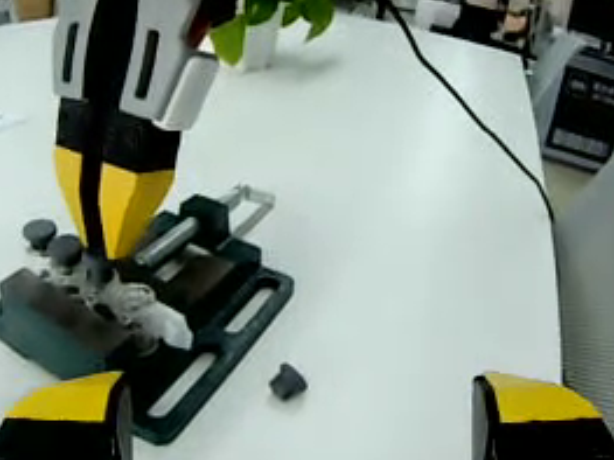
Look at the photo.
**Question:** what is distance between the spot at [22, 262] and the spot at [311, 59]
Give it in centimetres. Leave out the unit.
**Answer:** 82.1

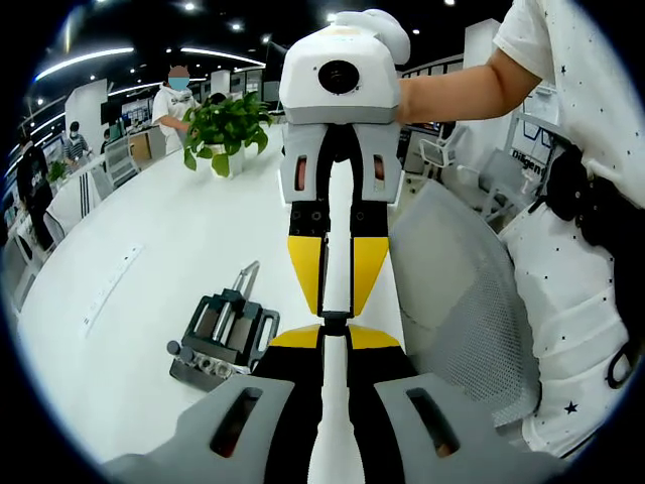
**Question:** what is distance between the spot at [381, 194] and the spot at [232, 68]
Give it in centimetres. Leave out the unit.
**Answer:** 652.3

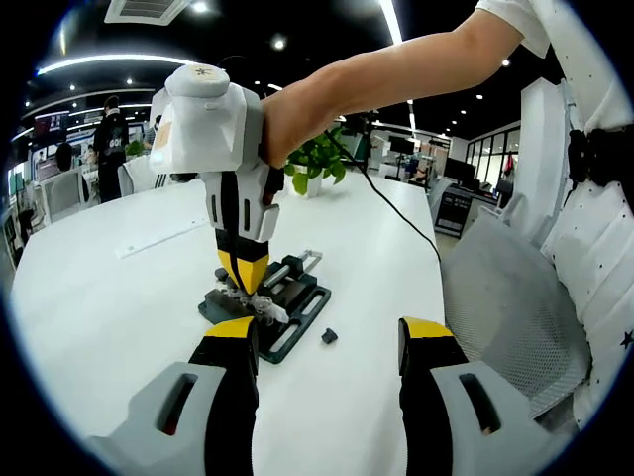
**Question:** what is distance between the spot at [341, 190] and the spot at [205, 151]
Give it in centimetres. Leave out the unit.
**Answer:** 97.6

